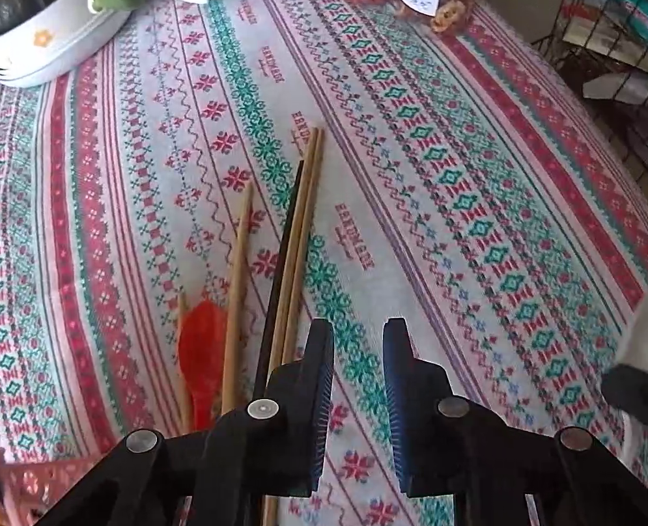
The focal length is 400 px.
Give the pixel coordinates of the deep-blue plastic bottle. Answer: I'd need a view that shows the deep-blue plastic bottle, and this one doesn't.
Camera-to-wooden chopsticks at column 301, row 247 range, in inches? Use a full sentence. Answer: The depth at the wooden chopsticks at column 301, row 247 is 8.4 inches.
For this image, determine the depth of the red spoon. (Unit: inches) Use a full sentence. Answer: The camera sees the red spoon at a depth of 7.5 inches.
